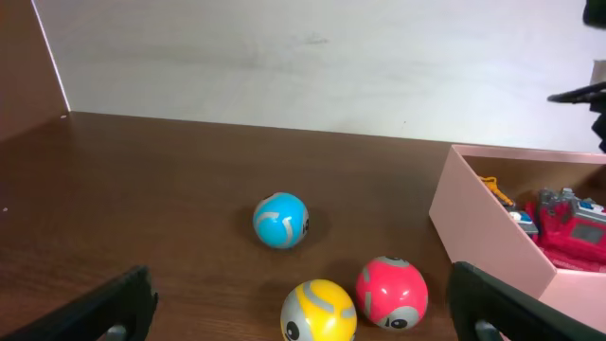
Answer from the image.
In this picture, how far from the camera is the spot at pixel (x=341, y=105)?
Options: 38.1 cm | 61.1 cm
61.1 cm
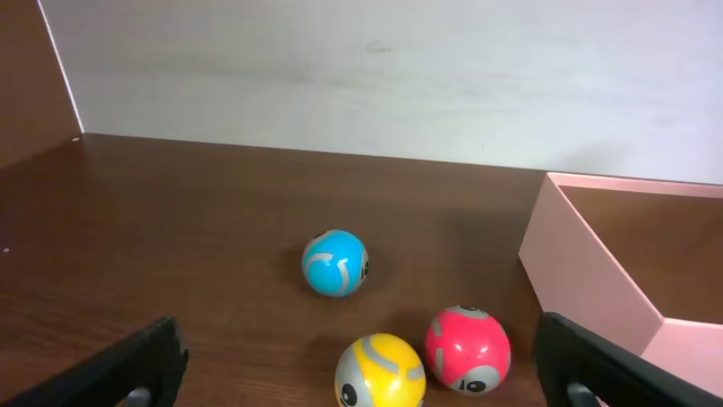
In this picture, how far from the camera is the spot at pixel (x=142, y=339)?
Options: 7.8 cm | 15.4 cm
7.8 cm
